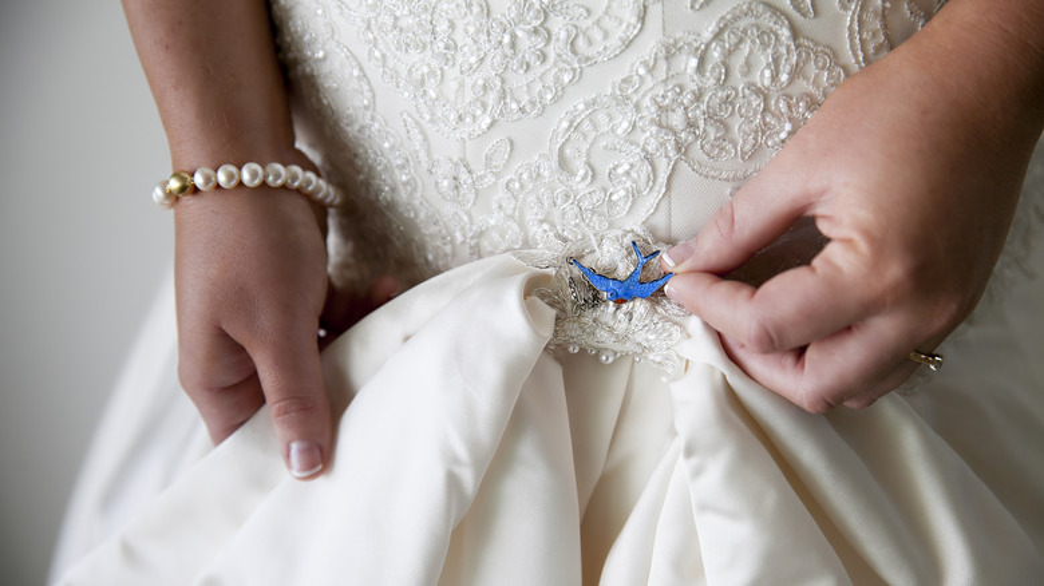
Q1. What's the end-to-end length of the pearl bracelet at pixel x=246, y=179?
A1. Roughly 7.0 cm at its longest.

